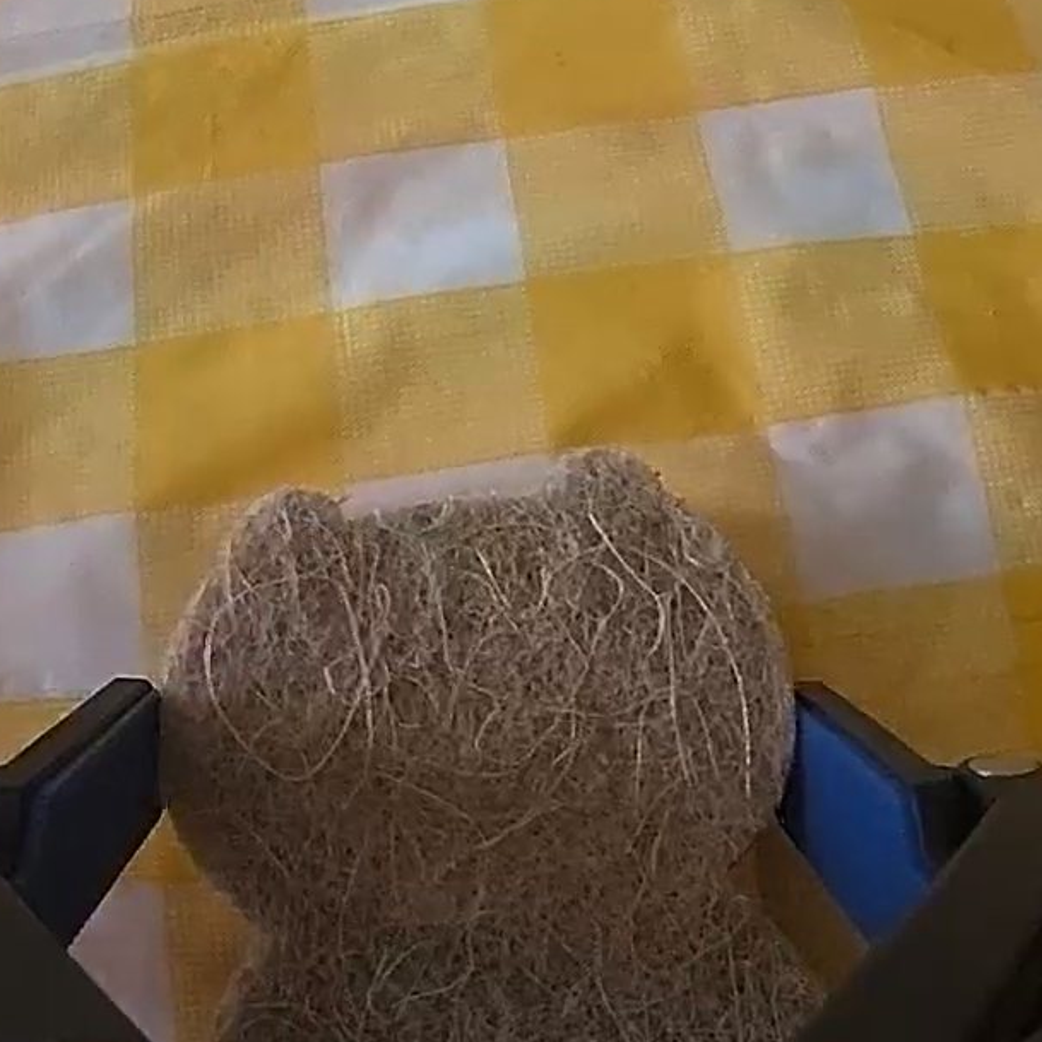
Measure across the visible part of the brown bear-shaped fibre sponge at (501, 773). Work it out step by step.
Physical span ≈ 6.7 cm
Edges: (170, 801), (789, 750)
Span in pixels = √((789 - 170)² + (801 - 750)²) = 621 px
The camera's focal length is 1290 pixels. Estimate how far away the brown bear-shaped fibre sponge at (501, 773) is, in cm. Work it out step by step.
Distance from the camera = focal length · physical span / span in pixels = 1290 · 6.7 / 621 = 13.9 cm
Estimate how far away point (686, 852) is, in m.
0.127
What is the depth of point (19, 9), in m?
0.222
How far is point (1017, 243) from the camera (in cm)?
18.8
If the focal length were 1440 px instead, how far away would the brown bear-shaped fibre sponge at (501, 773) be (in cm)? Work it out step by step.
Distance from the camera = focal length · physical span / span in pixels = 1440 · 6.7 / 621 = 15.5 cm
